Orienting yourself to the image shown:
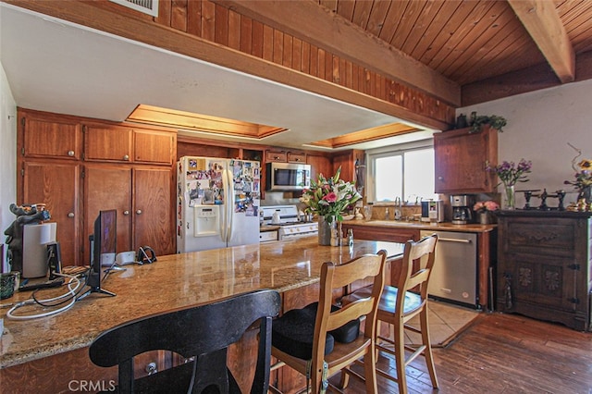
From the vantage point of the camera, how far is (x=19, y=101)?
237 cm

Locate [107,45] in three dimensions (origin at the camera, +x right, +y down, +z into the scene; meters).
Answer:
(-1.02, -0.82, 1.50)

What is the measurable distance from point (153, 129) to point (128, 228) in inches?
46.4

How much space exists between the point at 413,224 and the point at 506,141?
1472mm

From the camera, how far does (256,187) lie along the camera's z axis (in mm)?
3754

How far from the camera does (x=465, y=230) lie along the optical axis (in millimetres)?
3041

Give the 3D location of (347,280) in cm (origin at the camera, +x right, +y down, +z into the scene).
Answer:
(22, 36, 117)

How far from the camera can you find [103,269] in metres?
1.46

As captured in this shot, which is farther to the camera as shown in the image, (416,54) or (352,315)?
(416,54)

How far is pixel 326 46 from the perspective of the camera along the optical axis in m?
2.04

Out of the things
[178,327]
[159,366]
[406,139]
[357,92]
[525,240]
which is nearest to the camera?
[178,327]

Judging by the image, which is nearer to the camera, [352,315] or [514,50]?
[352,315]

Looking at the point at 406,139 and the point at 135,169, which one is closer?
the point at 135,169

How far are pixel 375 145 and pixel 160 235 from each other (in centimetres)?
348

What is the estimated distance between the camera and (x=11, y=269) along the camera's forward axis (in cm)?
129

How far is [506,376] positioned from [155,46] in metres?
3.00

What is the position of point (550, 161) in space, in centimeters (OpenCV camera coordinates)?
(282, -39, 306)

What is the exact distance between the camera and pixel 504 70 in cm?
321

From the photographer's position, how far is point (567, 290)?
8.55 ft

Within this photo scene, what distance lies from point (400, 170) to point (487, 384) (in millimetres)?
3281

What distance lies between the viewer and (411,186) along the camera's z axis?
4.47 m

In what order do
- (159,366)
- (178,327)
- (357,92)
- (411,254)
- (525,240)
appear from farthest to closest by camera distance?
(525,240) → (357,92) → (411,254) → (159,366) → (178,327)

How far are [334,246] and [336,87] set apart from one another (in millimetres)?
1263
